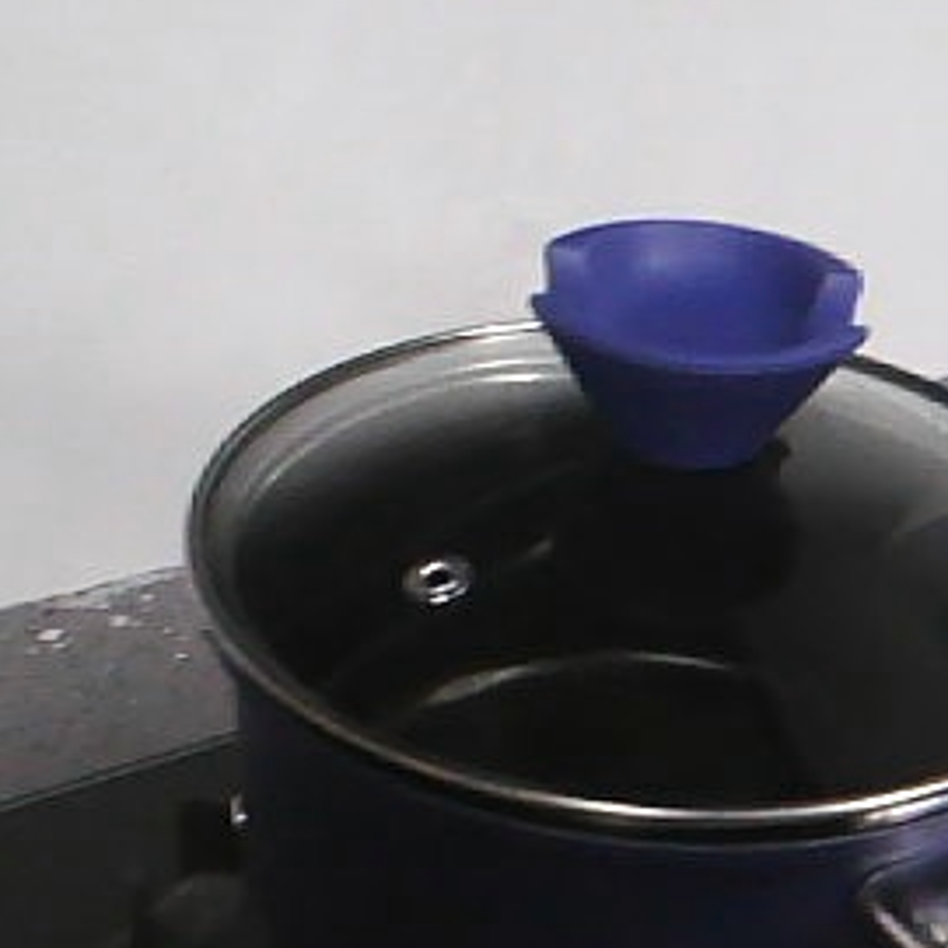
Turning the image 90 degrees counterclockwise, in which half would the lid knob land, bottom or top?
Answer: top
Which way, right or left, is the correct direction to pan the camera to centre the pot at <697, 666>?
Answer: right
